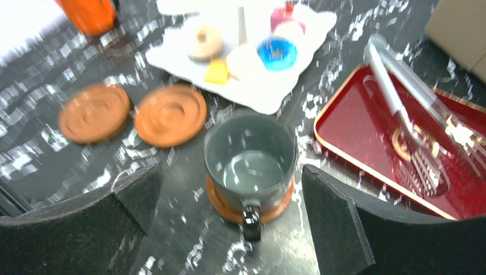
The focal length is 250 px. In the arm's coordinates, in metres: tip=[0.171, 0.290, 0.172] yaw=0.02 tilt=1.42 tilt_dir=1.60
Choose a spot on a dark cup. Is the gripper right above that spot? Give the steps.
Dark cup: pixel (250, 146)
Going straight down, the gripper lands at: (243, 207)
Offset right in the image ~ 0.007 m
Offset up in the image ~ 0.083 m
Image right, in the arm's axes = (cos(yaw), sin(yaw)) = (cos(0.02), sin(0.02)) = (1.000, 0.020)
Image up, in the arm's axes = (-sin(yaw), cos(yaw)) = (-0.020, 1.000)
Move = offset right * image right + offset up * image up = 0.007 * (1.000, 0.020) + 0.083 * (-0.020, 1.000) = (0.005, 0.083) m
New position = tip + move = (0.171, 0.290) + (0.005, 0.083) = (0.176, 0.373) m
Length of the move = sqrt(0.005**2 + 0.083**2) = 0.083 m
Lined up (within 0.02 m)? 0.083 >= 0.02, so no
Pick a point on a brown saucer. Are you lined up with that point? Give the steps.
Brown saucer: pixel (169, 121)
Going straight down, the gripper lands at: (243, 207)
Offset right in the image ~ -0.115 m
Offset up in the image ~ 0.154 m
Image right, in the arm's axes = (cos(yaw), sin(yaw)) = (cos(0.02), sin(0.02)) = (1.000, 0.020)
Image up, in the arm's axes = (-sin(yaw), cos(yaw)) = (-0.020, 1.000)
Move = offset right * image right + offset up * image up = -0.115 * (1.000, 0.020) + 0.154 * (-0.020, 1.000) = (-0.118, 0.152) m
New position = tip + move = (0.171, 0.290) + (-0.118, 0.152) = (0.053, 0.442) m
Length of the move = sqrt((-0.118)**2 + 0.152**2) = 0.192 m
Lined up (within 0.02 m)? 0.192 >= 0.02, so no
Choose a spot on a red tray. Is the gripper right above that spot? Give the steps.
Red tray: pixel (355, 125)
Going straight down, the gripper lands at: (243, 207)
Offset right in the image ~ 0.151 m
Offset up in the image ~ 0.131 m
Image right, in the arm's axes = (cos(yaw), sin(yaw)) = (cos(0.02), sin(0.02)) = (1.000, 0.020)
Image up, in the arm's axes = (-sin(yaw), cos(yaw)) = (-0.020, 1.000)
Move = offset right * image right + offset up * image up = 0.151 * (1.000, 0.020) + 0.131 * (-0.020, 1.000) = (0.148, 0.134) m
New position = tip + move = (0.171, 0.290) + (0.148, 0.134) = (0.319, 0.424) m
Length of the move = sqrt(0.148**2 + 0.134**2) = 0.200 m
Lined up (within 0.02 m)? 0.200 >= 0.02, so no
